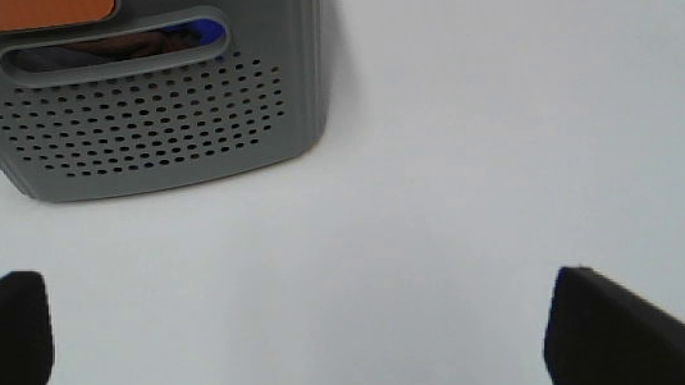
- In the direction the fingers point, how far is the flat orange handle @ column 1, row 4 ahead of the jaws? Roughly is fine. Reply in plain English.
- Depth-wise, along the approach, the flat orange handle @ column 1, row 4 lies in front of the fingers by 20 cm.
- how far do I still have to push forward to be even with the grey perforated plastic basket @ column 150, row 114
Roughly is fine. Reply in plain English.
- In the gripper's forward direction, the gap from the tips to the grey perforated plastic basket @ column 150, row 114 measures 27 cm.
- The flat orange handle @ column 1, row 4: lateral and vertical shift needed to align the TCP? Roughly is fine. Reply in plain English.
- In the wrist camera view, aligning the jaws with the flat orange handle @ column 1, row 4 takes a move of 14 cm left and 3 cm up.
